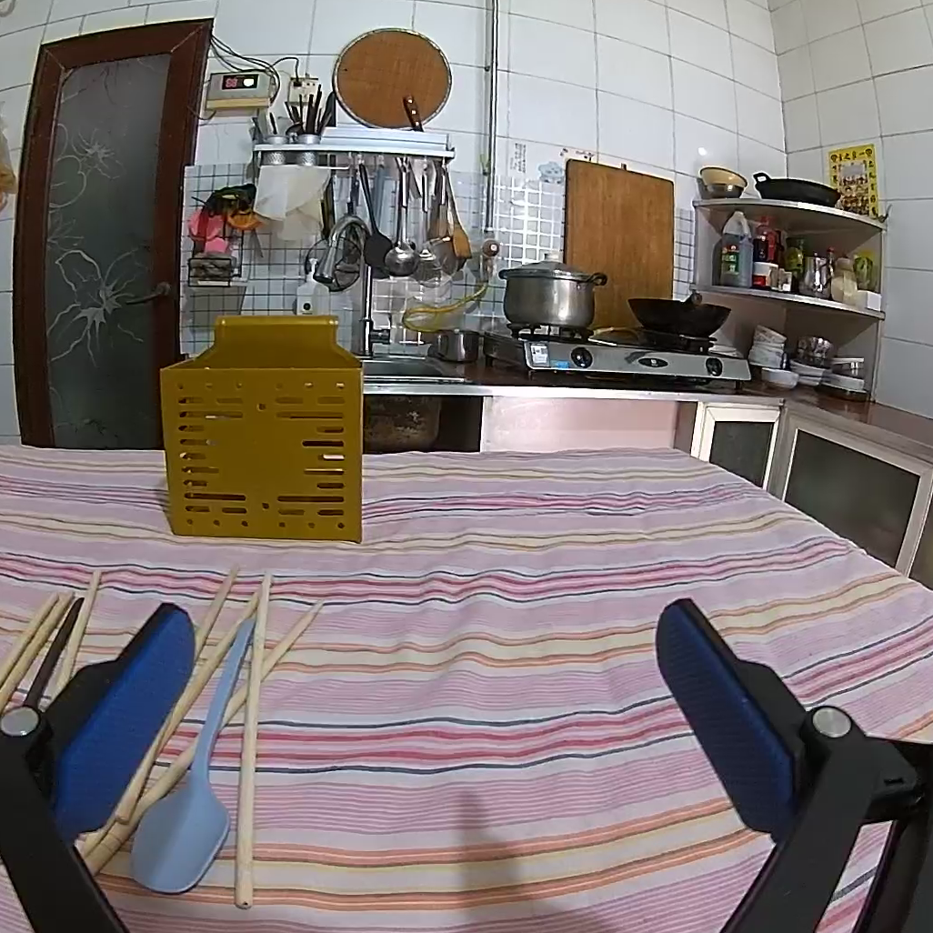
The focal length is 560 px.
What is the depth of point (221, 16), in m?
1.369
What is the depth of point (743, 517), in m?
0.444
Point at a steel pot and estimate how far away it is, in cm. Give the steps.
Location: (544, 292)
Edge pixels: (505, 292), (594, 296)
Size in pixels = √((594 - 505)² + (296 - 292)²) = 89 px
True size ≈ 23.5 cm
Distance = focal length × true size / size in pixels = 560 × 23.5 / 89 = 147.9 cm
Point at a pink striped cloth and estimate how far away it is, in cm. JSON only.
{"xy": [498, 829], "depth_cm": 16.8}
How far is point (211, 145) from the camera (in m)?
1.483
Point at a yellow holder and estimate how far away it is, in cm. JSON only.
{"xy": [261, 415], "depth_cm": 39.5}
